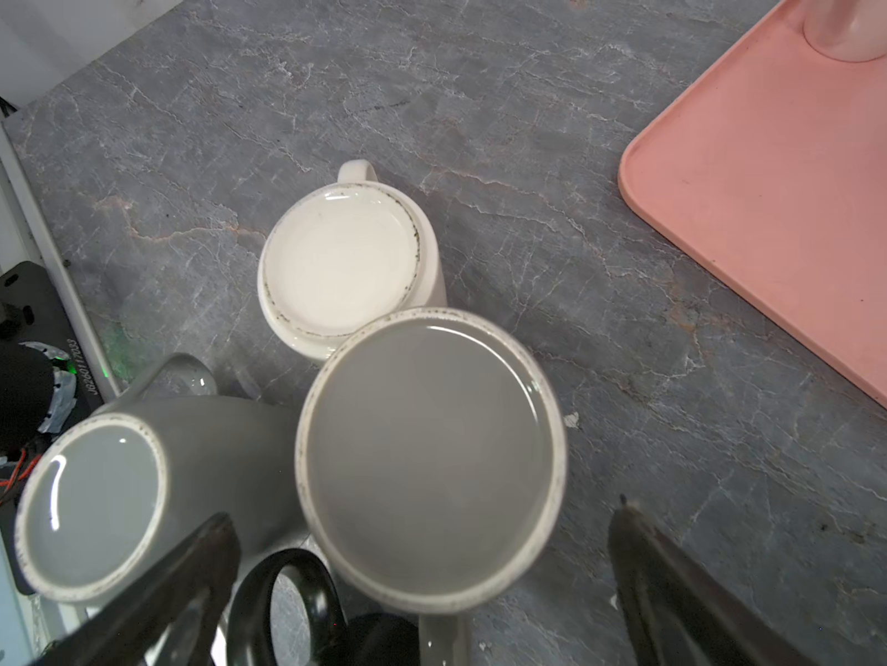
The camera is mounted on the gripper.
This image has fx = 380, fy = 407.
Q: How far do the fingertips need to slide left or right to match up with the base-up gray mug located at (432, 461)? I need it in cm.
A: right 0.4cm
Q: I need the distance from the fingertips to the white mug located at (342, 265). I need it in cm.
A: 10.3cm
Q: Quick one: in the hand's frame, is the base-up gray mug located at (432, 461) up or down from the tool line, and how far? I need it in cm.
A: up 0.8cm
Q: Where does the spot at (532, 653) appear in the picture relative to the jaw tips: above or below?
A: below
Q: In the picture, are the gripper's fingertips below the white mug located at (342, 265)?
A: yes
